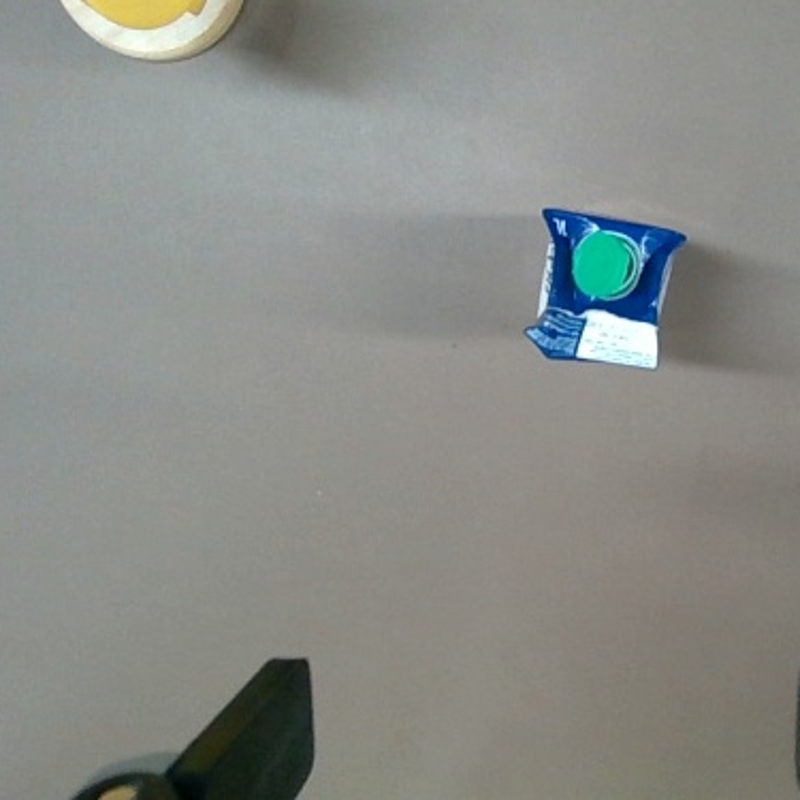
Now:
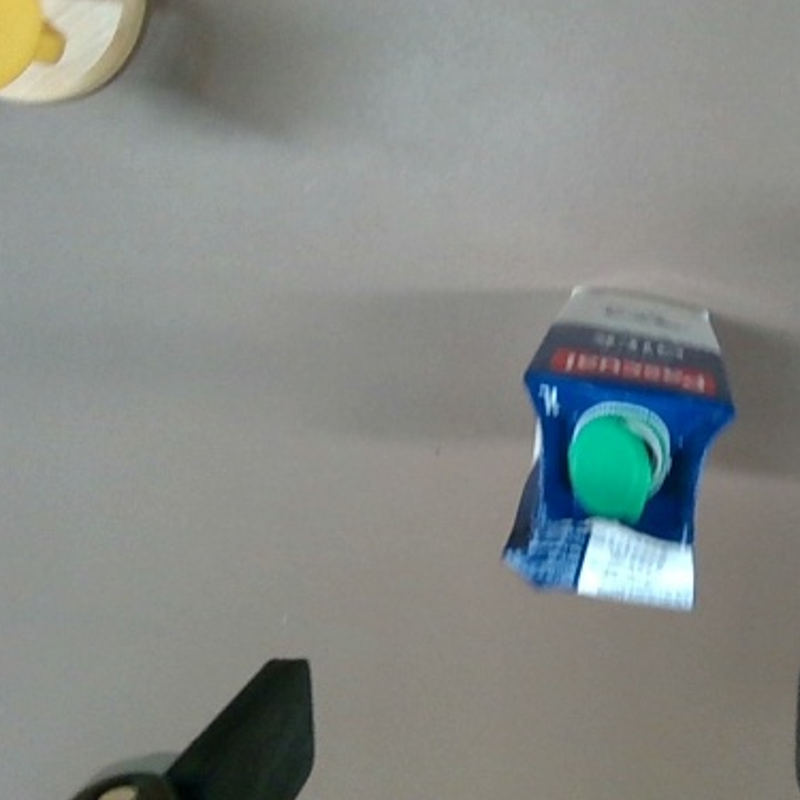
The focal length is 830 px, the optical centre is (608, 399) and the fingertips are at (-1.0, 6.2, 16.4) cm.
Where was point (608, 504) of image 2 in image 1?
[599, 290]
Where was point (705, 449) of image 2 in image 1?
[665, 263]
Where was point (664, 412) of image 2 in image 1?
[638, 238]
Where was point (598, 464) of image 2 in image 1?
[593, 262]
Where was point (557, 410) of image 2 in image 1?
[565, 234]
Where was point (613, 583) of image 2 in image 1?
[601, 353]
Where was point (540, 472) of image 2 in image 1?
[552, 278]
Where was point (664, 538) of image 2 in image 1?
[637, 321]
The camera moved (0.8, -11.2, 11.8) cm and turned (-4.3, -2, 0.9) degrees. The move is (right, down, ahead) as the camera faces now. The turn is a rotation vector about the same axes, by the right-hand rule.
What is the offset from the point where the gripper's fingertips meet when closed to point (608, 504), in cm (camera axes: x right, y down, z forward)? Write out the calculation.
Match in image 1: (599, 290)
Lens distortion: small
With the camera's turn undone = (599, 290) rotated by (4.3, 2, -0.9) degrees = (626, 226)
Disparity in y = 226 - 504 = -278 px
Pixels from centre = 226 - 399 = -173 px
Depth = (focal length * move down - pixels from centre * move ahead) / disparity = (830 * (-11.2) - (-173) * 11.8) / (-278) = (-9296 - (-2041.4)) / (-278) = -7254.6 / (-278) = 26.1 cm
Right of the camera = (x - centre x) * depth / focal length = (608 - 608) * 26.1 / 830 = 0.0 cm
Down from the camera = (y - centre y) * depth / focal length = (504 - 399) * 26.1 / 830 = 3.3 cm
Offset = (right, down, depth) - fingertips = (0.0, 3.3, 26.1) - (-1.0, 6.2, 16.4) = (1.0, -2.9, 9.7) cm
Between the fingers? no
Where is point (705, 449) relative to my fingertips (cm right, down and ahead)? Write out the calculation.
Match in image 1: (665, 263)
Lens distortion: small
With the camera's turn undone = (665, 263) rotated by (4.3, 2, -0.9) degrees = (693, 196)
Disparity in y = 196 - 449 = -253 px
Pixels from centre = 196 - 399 = -203 px
Depth = (focal length * move down - pixels from centre * move ahead) / disparity = (830 * (-11.2) - (-203) * 11.8) / (-253) = (-9296 - (-2395.4)) / (-253) = -6900.6 / (-253) = 27.3 cm
Right of the camera = (x - centre x) * depth / focal length = (705 - 608) * 27.3 / 830 = 3.2 cm
Down from the camera = (y - centre y) * depth / focal length = (449 - 399) * 27.3 / 830 = 1.6 cm
Offset = (right, down, depth) - fingertips = (3.2, 1.6, 27.3) - (-1.0, 6.2, 16.4) = (4.2, -4.6, 10.9) cm
Between the fingers? no
